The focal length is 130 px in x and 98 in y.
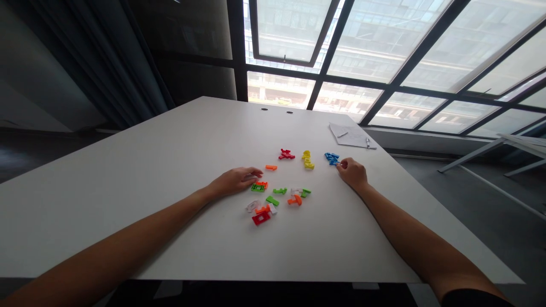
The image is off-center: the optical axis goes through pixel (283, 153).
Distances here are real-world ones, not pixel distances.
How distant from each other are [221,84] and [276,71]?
695mm

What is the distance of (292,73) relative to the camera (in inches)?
52.76

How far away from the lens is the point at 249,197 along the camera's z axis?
365 mm

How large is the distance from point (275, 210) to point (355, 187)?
0.26 metres

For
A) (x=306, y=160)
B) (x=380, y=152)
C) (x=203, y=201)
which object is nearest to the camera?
(x=203, y=201)

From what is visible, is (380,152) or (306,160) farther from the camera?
(380,152)

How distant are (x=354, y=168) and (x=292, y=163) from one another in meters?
0.22

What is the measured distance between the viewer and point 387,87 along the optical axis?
4.953ft

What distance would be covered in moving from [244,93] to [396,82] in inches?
68.26

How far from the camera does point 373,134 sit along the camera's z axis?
1.91 meters

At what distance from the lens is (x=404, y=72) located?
141.9cm

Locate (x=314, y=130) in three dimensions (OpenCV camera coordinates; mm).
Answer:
(188, -182, 809)

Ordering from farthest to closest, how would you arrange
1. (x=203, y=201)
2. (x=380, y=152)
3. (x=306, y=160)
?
(x=380, y=152) → (x=306, y=160) → (x=203, y=201)

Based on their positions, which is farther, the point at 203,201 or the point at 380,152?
the point at 380,152

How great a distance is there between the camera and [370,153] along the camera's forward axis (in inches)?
26.94

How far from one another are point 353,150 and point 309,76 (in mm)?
1218

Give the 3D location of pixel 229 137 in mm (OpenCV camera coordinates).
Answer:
(-259, -102, 637)

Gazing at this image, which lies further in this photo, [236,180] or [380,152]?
[380,152]

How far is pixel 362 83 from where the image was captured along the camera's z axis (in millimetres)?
1431

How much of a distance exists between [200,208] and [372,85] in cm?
203.1

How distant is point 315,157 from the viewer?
1.924 feet

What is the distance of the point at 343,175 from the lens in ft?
1.54

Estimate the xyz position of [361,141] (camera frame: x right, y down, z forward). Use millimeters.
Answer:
(441, -89, 761)
